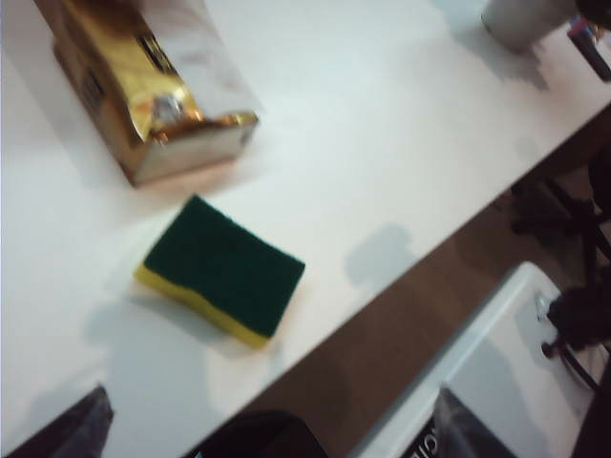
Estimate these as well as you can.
The vector from point (408, 370) to the tissue pack located at (142, 105) has a length of 123.0 centimeters.
In this image, the depth of the tissue pack located at (142, 105) is roughly 29.5 centimeters.
The z-distance from the camera to the sponge located at (223, 267) is 30.0 centimeters.
As far as I can tell, point (408, 370) is 133.5 centimeters from the camera.
The distance from the camera to point (400, 377) is 130.9 centimeters.
The camera's distance to point (326, 104) is greater than its distance to point (103, 68) by 18.8 centimeters.
The camera is separated from point (510, 423) by 40.7 centimeters.
